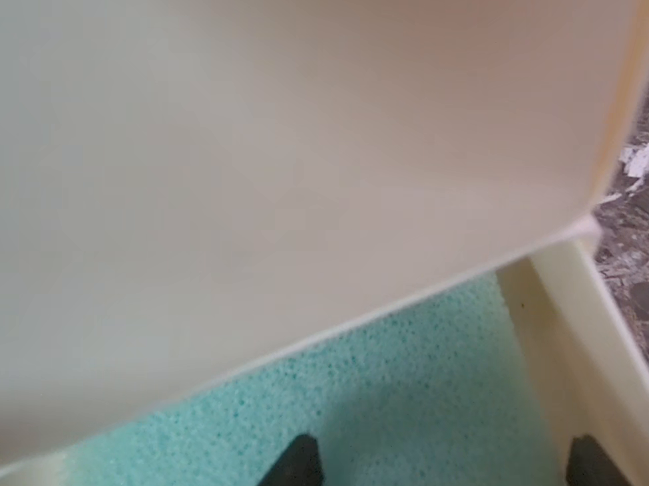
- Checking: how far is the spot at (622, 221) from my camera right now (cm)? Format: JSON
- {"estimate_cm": 18.5}
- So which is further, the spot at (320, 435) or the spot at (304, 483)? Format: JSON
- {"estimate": "spot at (320, 435)"}
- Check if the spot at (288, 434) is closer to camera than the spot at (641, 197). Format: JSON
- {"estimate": true}
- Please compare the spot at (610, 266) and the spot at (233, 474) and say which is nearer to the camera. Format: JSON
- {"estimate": "spot at (233, 474)"}
